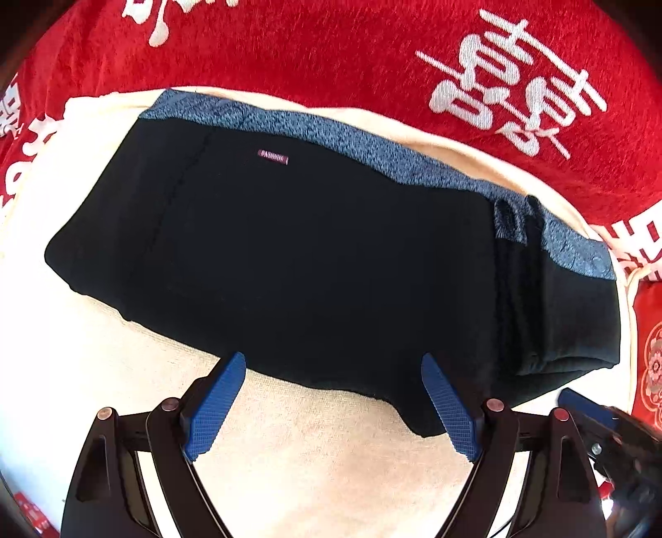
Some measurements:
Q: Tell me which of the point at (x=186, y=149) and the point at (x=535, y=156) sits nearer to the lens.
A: point at (x=186, y=149)
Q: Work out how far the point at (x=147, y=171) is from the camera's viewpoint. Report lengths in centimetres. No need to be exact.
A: 14
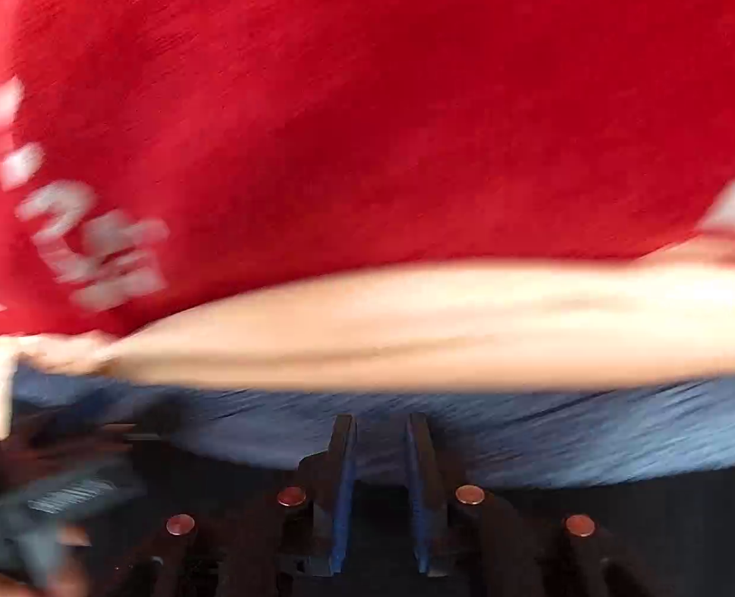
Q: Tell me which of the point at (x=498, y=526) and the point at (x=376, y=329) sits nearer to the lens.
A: point at (x=498, y=526)
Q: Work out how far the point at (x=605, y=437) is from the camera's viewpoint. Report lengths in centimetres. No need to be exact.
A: 9
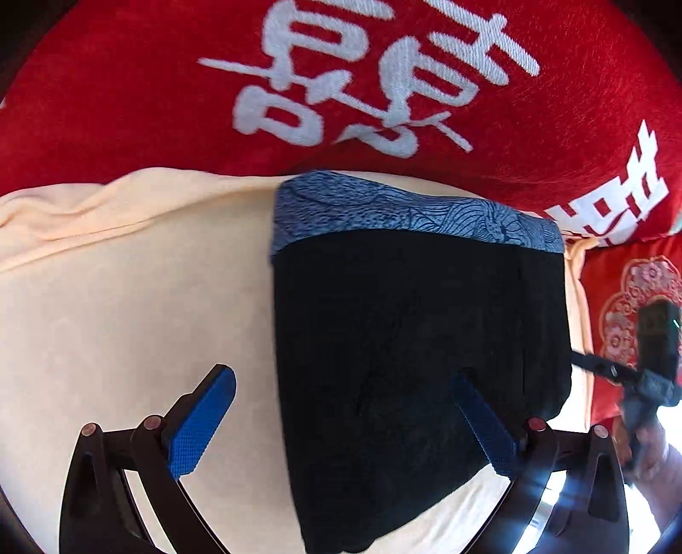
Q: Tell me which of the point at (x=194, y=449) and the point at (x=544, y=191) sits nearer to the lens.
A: point at (x=194, y=449)
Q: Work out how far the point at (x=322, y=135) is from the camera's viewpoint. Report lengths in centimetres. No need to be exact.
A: 15
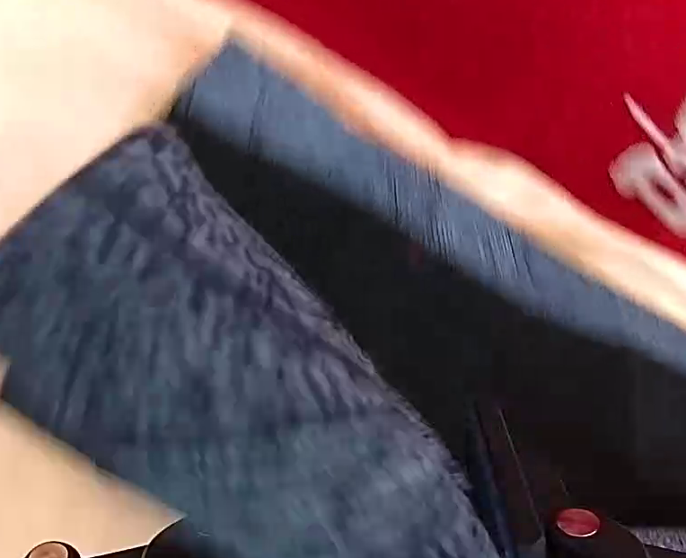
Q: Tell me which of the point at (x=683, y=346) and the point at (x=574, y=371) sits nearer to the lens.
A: point at (x=574, y=371)
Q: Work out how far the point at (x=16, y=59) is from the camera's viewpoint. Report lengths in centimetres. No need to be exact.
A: 23
